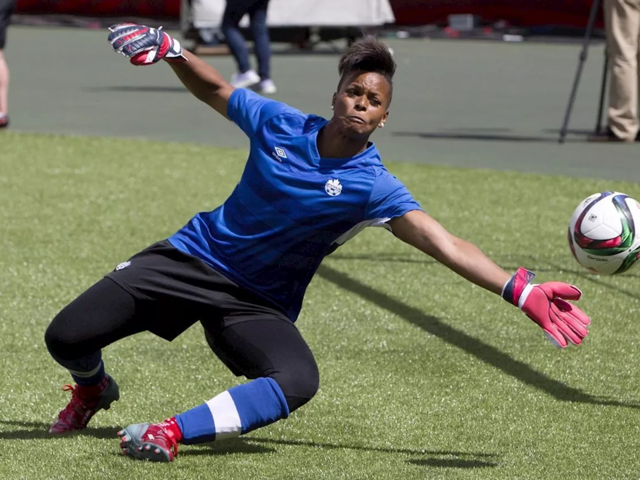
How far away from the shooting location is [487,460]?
27.0ft

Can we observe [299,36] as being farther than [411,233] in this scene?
Yes

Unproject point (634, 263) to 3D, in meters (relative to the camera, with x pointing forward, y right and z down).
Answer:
(9.84, 1.29, 0.10)

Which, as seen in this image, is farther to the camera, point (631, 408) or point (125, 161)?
point (125, 161)

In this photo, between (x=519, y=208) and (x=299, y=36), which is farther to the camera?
(x=299, y=36)

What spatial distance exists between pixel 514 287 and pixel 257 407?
0.92 m

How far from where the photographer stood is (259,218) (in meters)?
8.26

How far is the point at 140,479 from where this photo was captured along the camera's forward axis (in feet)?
25.2

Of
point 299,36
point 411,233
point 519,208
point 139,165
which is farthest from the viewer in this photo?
point 299,36

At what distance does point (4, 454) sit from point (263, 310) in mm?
1023

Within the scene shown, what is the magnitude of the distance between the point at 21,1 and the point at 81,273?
1676 inches

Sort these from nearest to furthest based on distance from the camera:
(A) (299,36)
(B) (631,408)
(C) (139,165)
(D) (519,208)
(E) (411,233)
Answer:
(E) (411,233)
(B) (631,408)
(D) (519,208)
(C) (139,165)
(A) (299,36)

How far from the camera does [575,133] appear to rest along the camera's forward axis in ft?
80.5

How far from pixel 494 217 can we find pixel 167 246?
27.8 feet

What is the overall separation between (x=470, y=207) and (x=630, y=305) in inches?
195

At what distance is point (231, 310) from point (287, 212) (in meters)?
0.40

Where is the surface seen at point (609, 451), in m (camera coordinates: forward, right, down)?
(8.38, 1.01, 0.74)

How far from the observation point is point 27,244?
15052 mm

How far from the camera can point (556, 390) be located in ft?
32.4

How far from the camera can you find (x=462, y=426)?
8.98 m

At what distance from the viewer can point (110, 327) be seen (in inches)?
323

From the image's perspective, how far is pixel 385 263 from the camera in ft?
47.8

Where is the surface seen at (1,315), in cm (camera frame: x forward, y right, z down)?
(1202, -160, 38)
